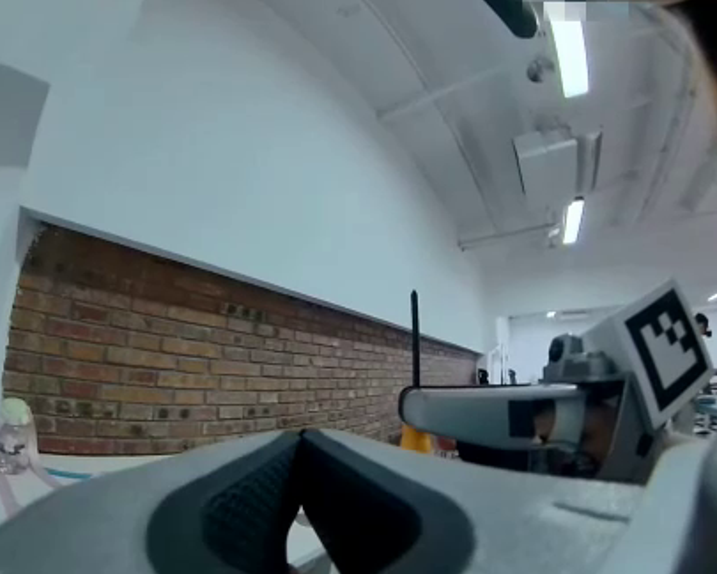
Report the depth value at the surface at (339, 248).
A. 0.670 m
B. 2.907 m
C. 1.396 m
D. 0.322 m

C

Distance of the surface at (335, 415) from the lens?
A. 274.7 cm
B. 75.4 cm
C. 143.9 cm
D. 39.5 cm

C

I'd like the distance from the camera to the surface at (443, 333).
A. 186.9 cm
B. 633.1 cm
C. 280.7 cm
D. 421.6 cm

C

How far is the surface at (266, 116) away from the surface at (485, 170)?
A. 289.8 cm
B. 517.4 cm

A

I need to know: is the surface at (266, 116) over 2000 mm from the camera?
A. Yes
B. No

B

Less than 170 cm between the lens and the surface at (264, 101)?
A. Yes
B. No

A

